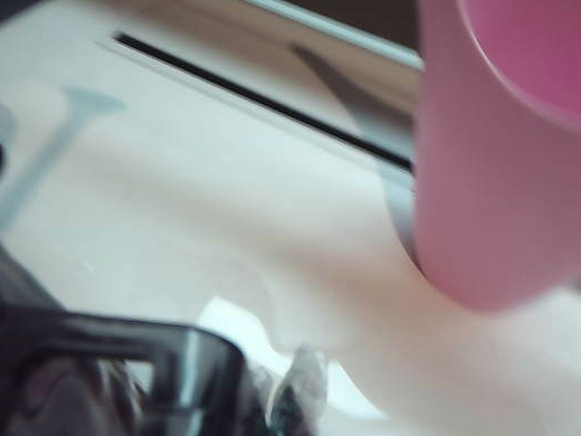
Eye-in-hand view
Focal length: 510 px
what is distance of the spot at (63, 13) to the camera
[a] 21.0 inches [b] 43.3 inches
[a]
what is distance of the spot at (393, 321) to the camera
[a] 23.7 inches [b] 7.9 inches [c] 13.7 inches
[c]
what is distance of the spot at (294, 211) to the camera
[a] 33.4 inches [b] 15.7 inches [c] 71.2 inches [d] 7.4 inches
[b]
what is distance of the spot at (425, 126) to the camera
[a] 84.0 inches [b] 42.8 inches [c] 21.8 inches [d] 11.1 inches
[d]
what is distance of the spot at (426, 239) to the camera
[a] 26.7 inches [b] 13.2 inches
[b]
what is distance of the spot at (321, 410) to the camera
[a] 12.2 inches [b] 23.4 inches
[a]
